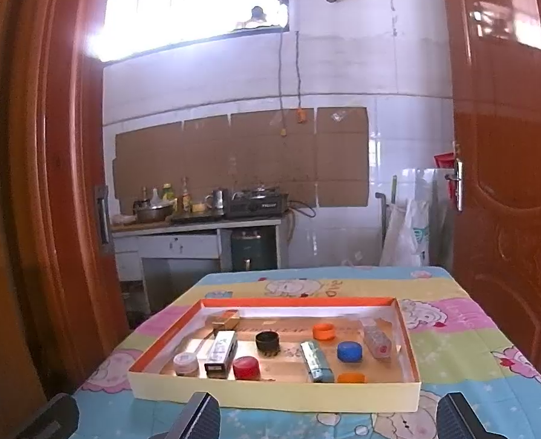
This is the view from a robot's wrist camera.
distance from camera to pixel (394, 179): 2.35 m
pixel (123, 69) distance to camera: 2.56 m
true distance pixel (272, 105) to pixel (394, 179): 0.94 m
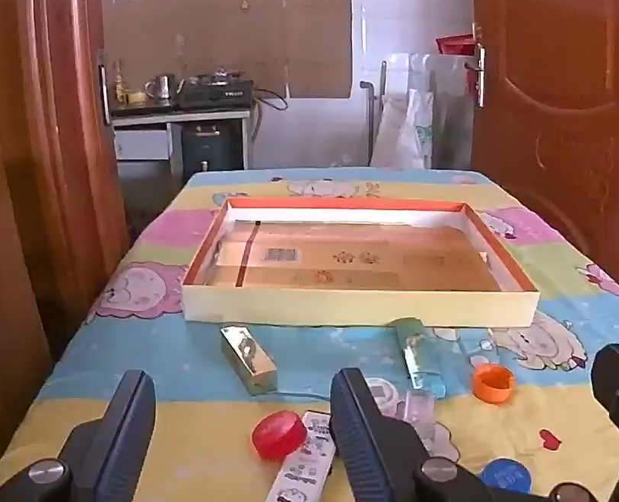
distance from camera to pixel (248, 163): 2.05 m
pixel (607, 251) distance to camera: 0.76 m
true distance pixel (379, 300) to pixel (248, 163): 1.77 m
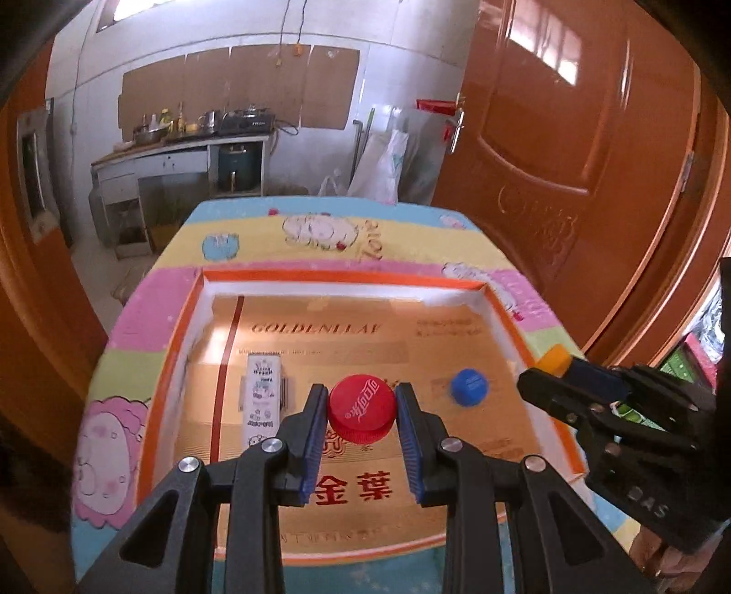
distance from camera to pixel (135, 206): 1.26 m
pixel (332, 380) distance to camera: 0.21 m
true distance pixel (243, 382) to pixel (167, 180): 1.92 m
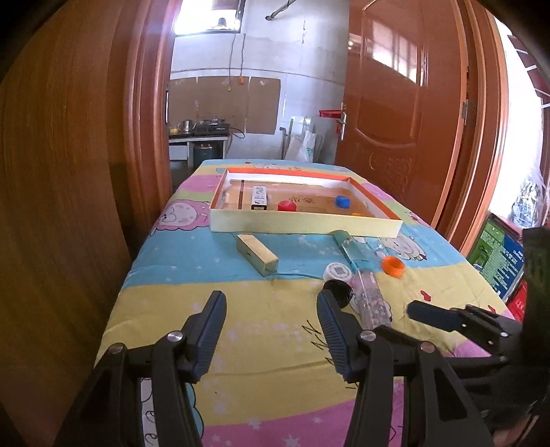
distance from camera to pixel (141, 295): 0.17 m
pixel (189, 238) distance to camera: 0.26 m
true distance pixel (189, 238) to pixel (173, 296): 0.10 m
